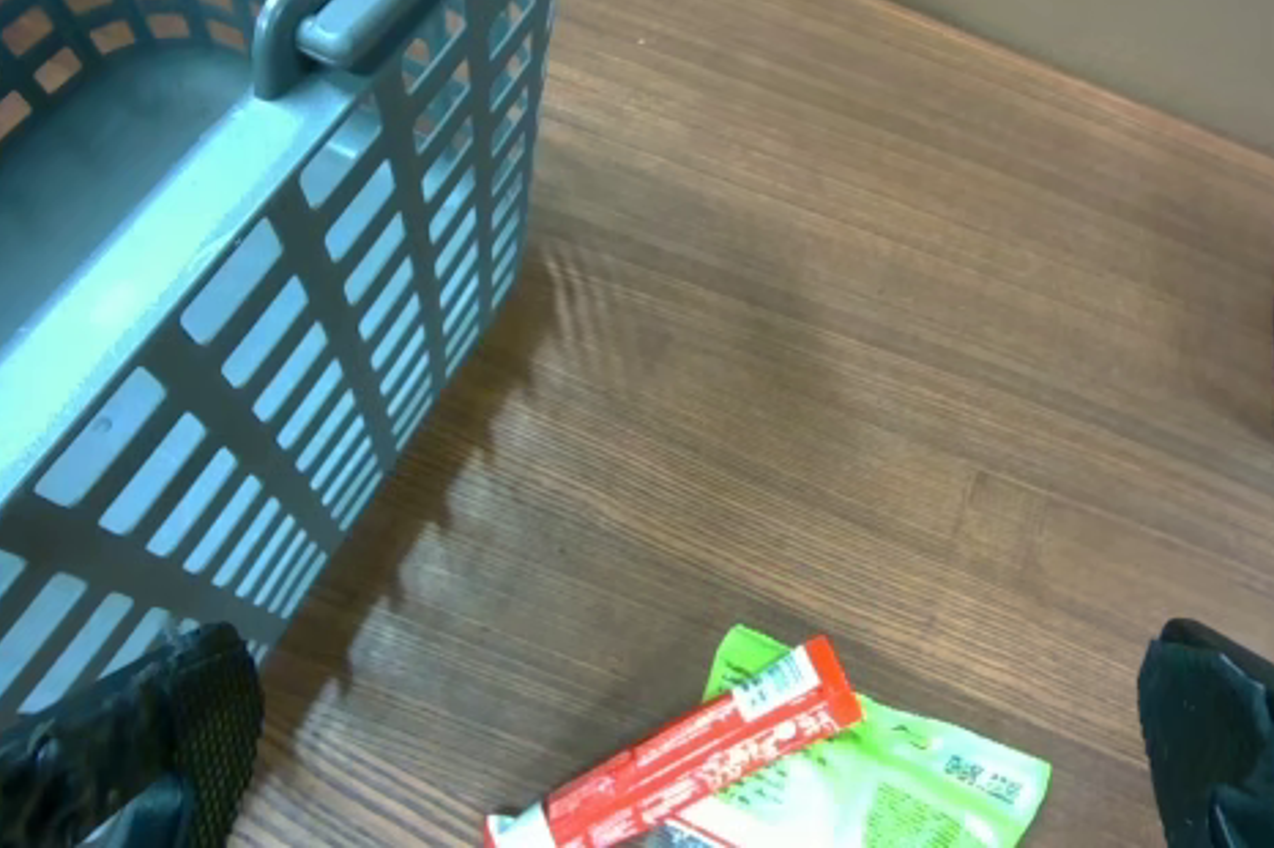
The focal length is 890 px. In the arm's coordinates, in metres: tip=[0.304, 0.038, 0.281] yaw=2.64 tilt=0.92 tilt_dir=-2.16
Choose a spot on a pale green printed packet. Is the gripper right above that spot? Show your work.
Pale green printed packet: pixel (906, 783)
Going straight down, the gripper lands at: (607, 760)
Offset right in the image ~ 0.117 m
Offset up in the image ~ -0.007 m
Image right, in the arm's axes = (cos(yaw), sin(yaw)) = (cos(2.64), sin(2.64)) = (-0.877, 0.481)
Image up, in the arm's axes = (-sin(yaw), cos(yaw)) = (-0.481, -0.877)
Move = offset right * image right + offset up * image up = 0.117 * (-0.877, 0.481) + (-0.007) * (-0.481, -0.877) = (-0.099, 0.062) m
Target = tip + move = (0.304, 0.038) + (-0.099, 0.062) = (0.205, 0.100) m
Length of the move = sqrt((-0.099)**2 + 0.062**2) = 0.117 m
Lined up (within 0.02 m)? 0.117 >= 0.02, so no
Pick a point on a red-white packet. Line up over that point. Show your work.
Red-white packet: pixel (791, 707)
Going straight down, the gripper lands at: (607, 760)
Offset right in the image ~ 0.068 m
Offset up in the image ~ 0.019 m
Image right, in the arm's axes = (cos(yaw), sin(yaw)) = (cos(2.64), sin(2.64)) = (-0.877, 0.481)
Image up, in the arm's axes = (-sin(yaw), cos(yaw)) = (-0.481, -0.877)
Move = offset right * image right + offset up * image up = 0.068 * (-0.877, 0.481) + 0.019 * (-0.481, -0.877) = (-0.069, 0.016) m
Target = tip + move = (0.304, 0.038) + (-0.069, 0.016) = (0.235, 0.054) m
Length of the move = sqrt((-0.069)**2 + 0.016**2) = 0.071 m
Already lined up (within 0.02 m)? 0.071 >= 0.02, so no
